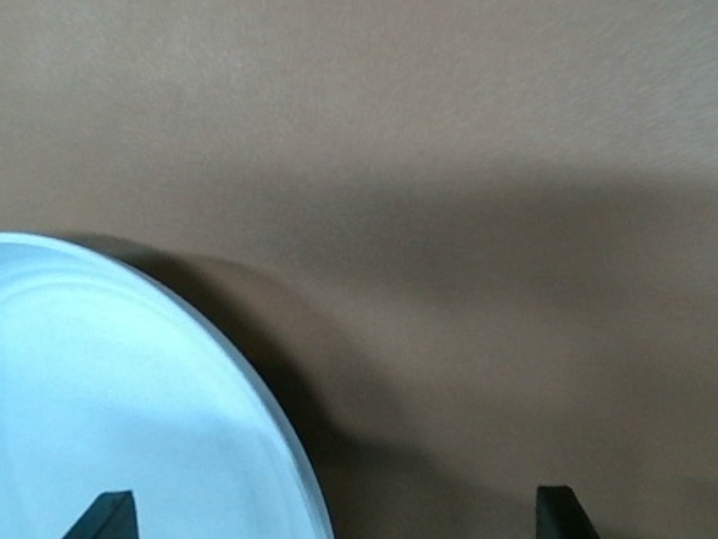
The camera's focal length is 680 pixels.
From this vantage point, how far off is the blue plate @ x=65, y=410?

roughly 0.239 m

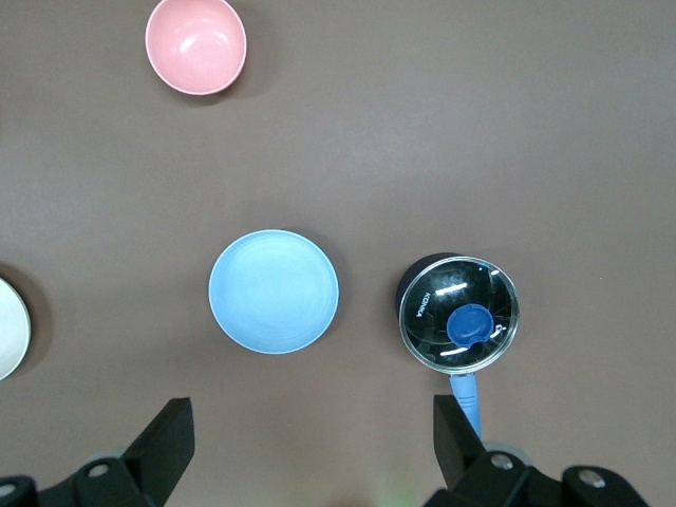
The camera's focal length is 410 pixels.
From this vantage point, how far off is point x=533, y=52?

roughly 0.609 m

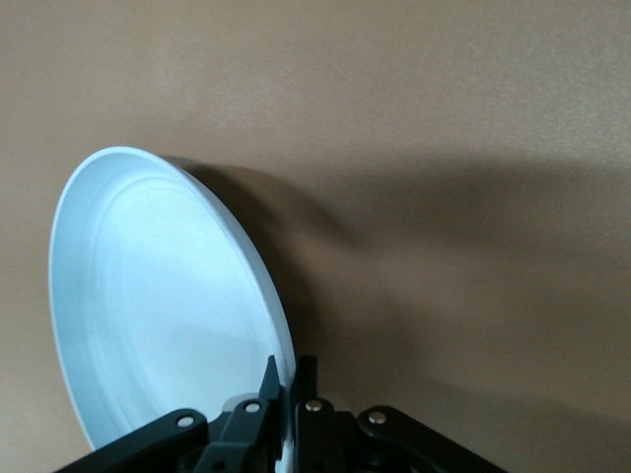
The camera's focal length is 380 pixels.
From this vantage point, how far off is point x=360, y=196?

roughly 0.156 m

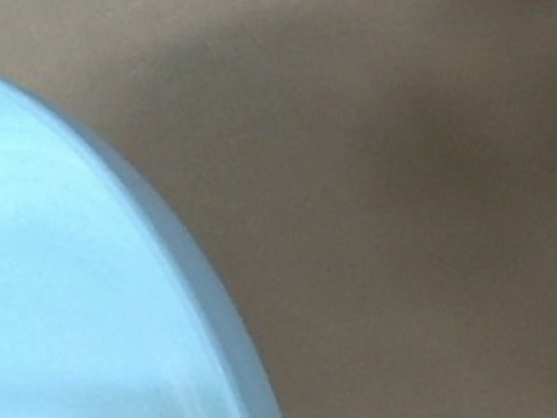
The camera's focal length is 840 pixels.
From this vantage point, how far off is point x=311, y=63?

roughly 0.351 m

